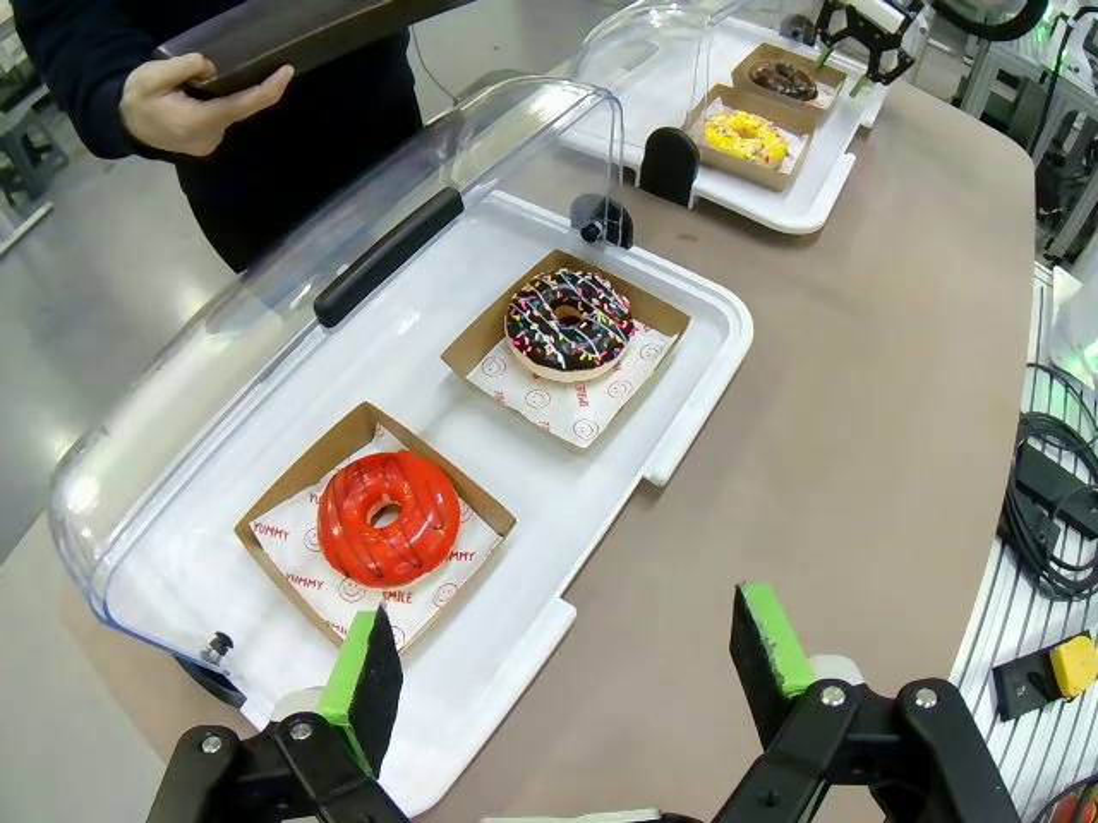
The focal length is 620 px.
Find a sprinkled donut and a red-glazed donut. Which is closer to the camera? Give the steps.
Sprinkled donut: at (570, 330), depth ≈ 44.3 cm
Red-glazed donut: at (390, 556), depth ≈ 35.8 cm
Compare the depths: 35.8 < 44.3
Closer: red-glazed donut
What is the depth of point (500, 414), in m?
0.450
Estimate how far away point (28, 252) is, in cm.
193.7
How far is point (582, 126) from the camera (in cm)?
39.6
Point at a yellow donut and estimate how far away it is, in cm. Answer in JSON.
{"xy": [745, 136], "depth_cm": 59.3}
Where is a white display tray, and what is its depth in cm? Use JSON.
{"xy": [189, 578], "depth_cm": 37.8}
